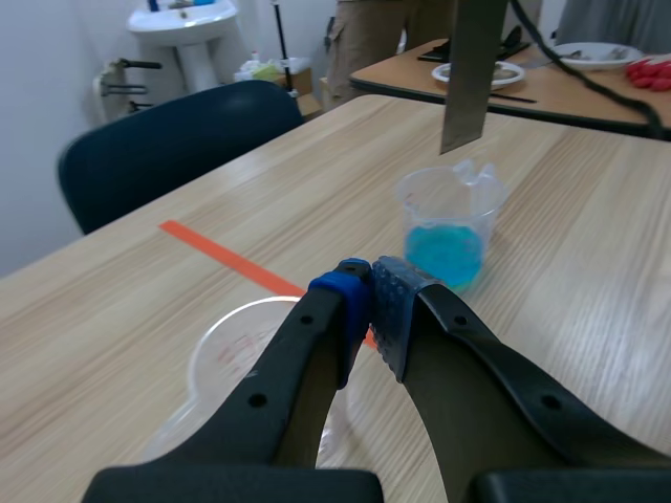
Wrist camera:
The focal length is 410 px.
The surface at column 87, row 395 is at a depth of 13 inches.
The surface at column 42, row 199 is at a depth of 67 inches.
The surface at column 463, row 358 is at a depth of 3 inches.
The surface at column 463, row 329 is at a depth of 3 inches.
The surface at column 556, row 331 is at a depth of 13 inches.
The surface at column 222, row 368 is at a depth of 10 inches.
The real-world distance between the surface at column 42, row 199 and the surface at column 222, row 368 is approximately 74 inches.
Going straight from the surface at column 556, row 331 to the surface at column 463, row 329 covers 12 inches.
